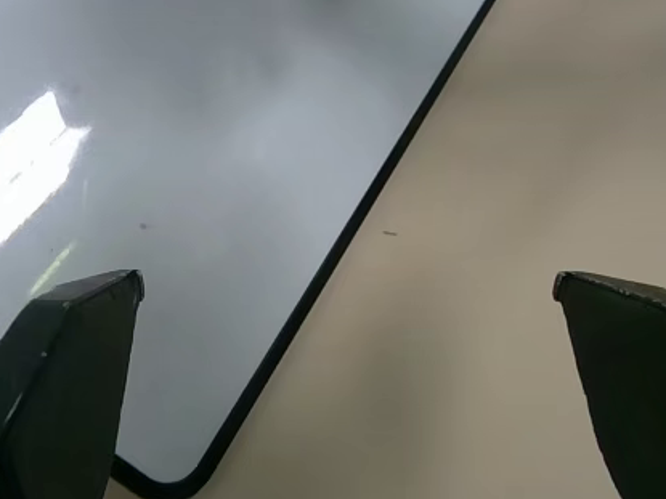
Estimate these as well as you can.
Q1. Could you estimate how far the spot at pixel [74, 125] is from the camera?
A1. 16 cm

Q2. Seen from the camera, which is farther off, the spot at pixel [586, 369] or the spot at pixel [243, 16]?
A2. the spot at pixel [243, 16]

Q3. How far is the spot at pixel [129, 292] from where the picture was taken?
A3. 10 cm

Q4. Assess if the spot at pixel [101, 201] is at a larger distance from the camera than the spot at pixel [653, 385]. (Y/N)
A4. Y

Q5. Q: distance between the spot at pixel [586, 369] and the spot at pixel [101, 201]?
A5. 12 cm

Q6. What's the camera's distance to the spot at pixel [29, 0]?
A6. 16 cm

